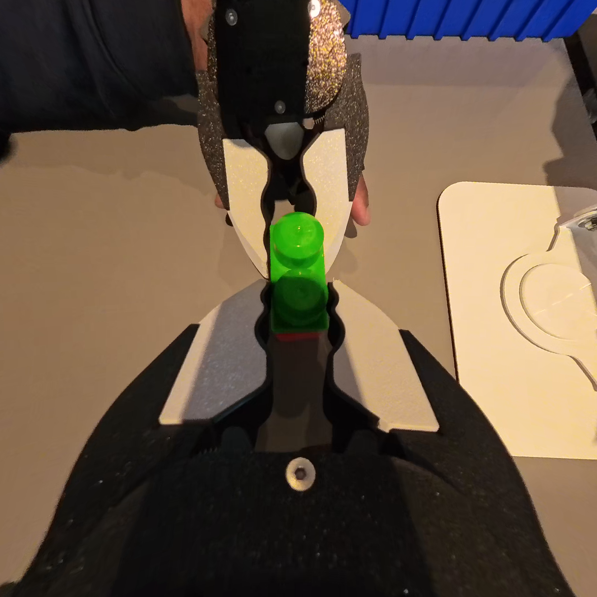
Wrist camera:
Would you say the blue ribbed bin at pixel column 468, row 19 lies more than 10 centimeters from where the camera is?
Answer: yes
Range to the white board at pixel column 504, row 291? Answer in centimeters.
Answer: 20.3
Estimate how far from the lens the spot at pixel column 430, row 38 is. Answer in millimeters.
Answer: 290
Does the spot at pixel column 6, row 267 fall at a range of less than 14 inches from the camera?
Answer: yes
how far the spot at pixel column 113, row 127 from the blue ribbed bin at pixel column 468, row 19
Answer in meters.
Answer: 0.395
